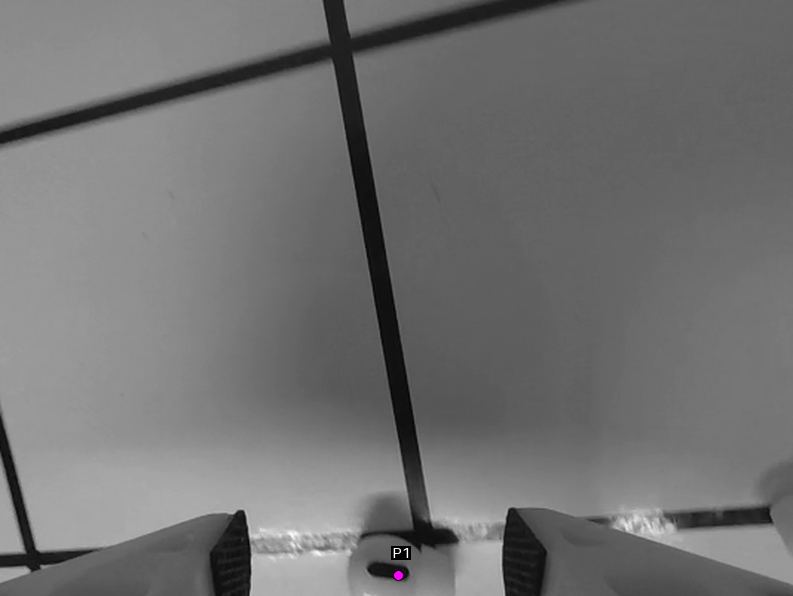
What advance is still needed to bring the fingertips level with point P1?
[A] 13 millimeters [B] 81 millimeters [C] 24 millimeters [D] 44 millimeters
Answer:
A
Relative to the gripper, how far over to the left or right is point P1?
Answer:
right by 5 millimeters
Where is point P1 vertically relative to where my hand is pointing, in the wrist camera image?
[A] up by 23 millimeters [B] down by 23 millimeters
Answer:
B
